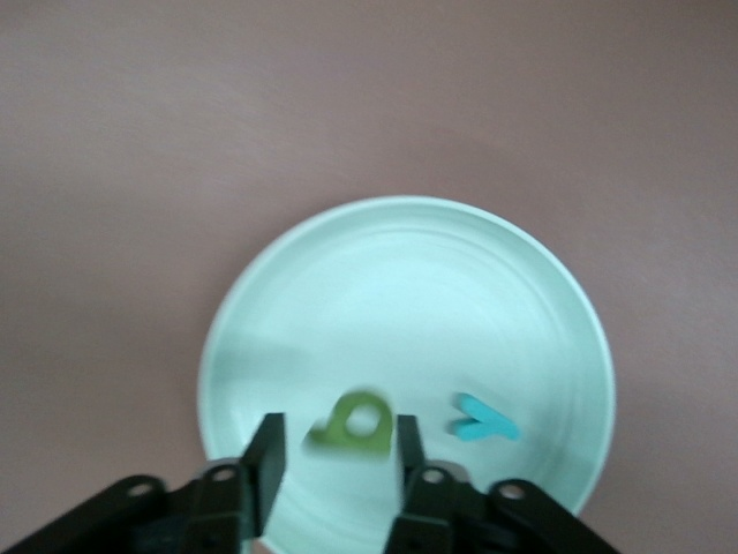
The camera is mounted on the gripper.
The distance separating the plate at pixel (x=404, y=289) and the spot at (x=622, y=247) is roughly 12 centimeters.
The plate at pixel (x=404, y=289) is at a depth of 23 centimeters.
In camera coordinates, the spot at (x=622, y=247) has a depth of 23 centimeters.
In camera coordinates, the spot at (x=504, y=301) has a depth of 23 centimeters.
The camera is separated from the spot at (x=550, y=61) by 23 centimeters.
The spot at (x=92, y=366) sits 24 centimeters from the camera.
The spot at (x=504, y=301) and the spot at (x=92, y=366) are 22 centimeters apart.
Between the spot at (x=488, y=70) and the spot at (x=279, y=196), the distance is 13 centimeters.
